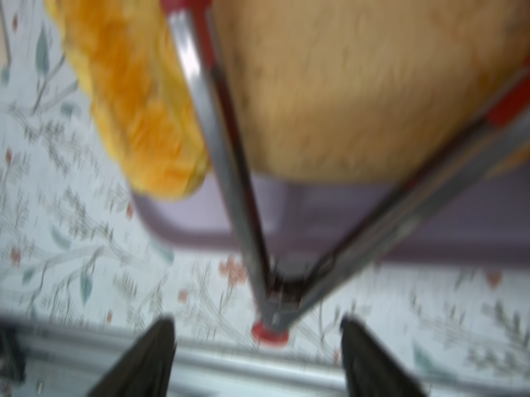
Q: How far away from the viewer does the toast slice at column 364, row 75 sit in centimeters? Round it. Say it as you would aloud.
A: Seven centimetres
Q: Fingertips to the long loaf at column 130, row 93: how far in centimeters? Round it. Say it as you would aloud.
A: Ten centimetres
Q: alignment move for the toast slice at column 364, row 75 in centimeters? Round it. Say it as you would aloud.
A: Three centimetres right, eight centimetres up
